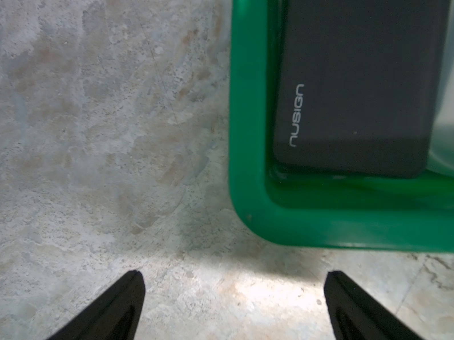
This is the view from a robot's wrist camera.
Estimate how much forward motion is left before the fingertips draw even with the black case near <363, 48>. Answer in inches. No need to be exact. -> 2 inches
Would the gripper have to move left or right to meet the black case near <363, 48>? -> right
